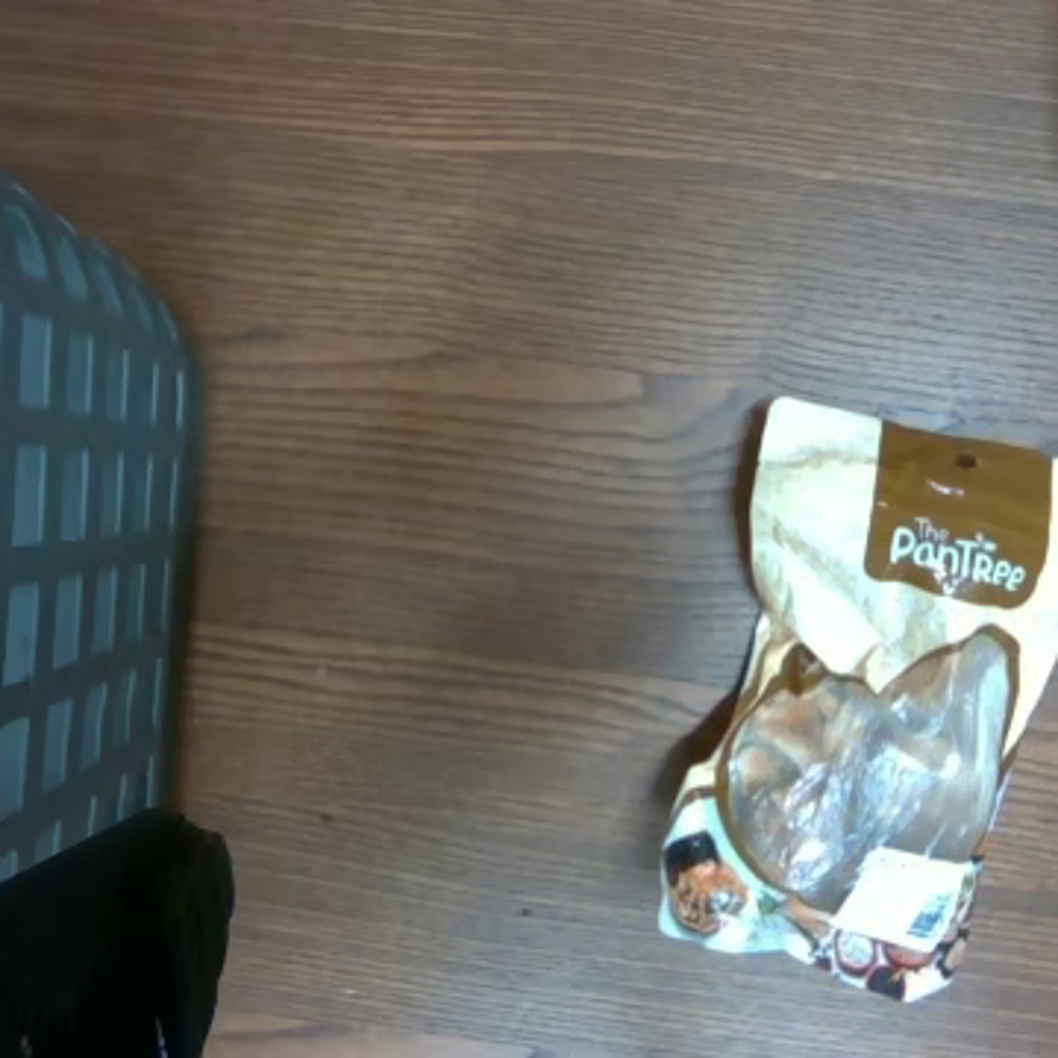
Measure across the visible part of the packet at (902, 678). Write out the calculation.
True size ~ 21.3 cm
Edges: (831, 973), (960, 439)
Size in the image = sqrt((960 - 831)**2 + (973 - 439)**2) = 549 px
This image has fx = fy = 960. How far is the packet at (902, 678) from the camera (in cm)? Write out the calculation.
Depth = focal length * true size / size in the image = 960 * 21.3 / 549 = 37.2 cm
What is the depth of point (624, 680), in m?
0.396
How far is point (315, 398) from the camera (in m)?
0.391
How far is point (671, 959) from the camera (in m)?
0.400
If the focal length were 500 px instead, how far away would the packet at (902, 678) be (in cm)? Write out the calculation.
Depth = focal length * true size / size in the image = 500 * 21.3 / 549 = 19.4 cm
